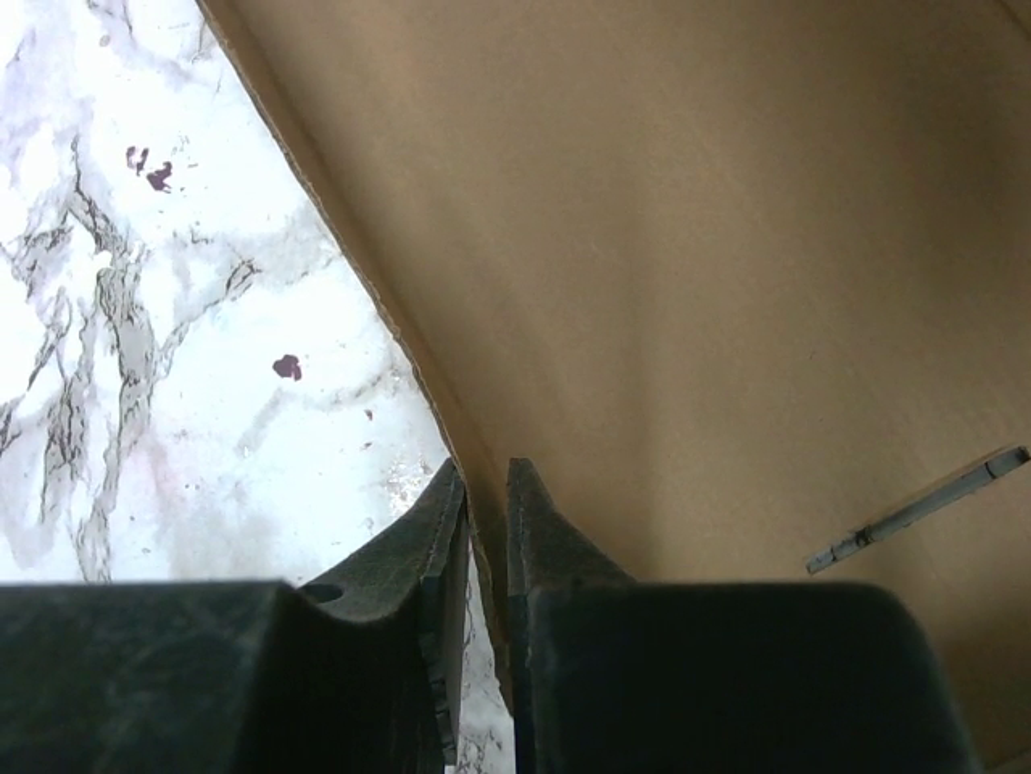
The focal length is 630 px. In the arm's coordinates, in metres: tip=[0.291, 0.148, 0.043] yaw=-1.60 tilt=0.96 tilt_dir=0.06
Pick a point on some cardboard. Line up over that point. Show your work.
Cardboard: at (693, 257)
Where the gripper would land: (511, 470)
Gap right in the picture ≈ 0.050 m
Gap up in the picture ≈ 0.054 m
Picture right, in the arm's axes = (cos(yaw), sin(yaw)) = (cos(-1.60), sin(-1.60)) = (-0.029, -1.000)
Picture up, in the arm's axes = (-sin(yaw), cos(yaw)) = (1.000, -0.029)
Move = gap right · picture right + gap up · picture up = 0.050 · (-0.029, -1.000) + 0.054 · (1.000, -0.029) = (0.053, -0.052) m
Target = tip + move = (0.291, 0.148) + (0.053, -0.052) = (0.344, 0.096) m
Distance to move = √(0.053² + (-0.052)²) = 0.074 m
Lined up before the move (within 0.02 m)? 0.074 ≥ 0.02, so no
